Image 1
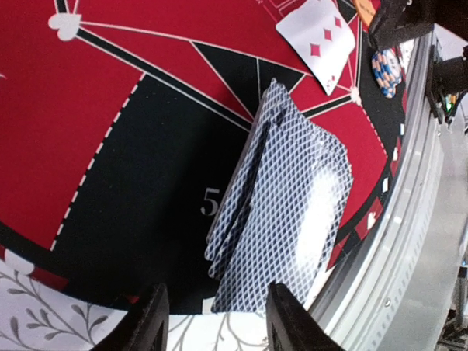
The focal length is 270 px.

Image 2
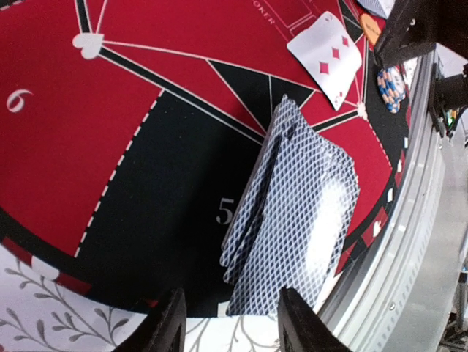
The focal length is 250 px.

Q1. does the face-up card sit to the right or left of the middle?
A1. Right

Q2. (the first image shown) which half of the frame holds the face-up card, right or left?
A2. Right

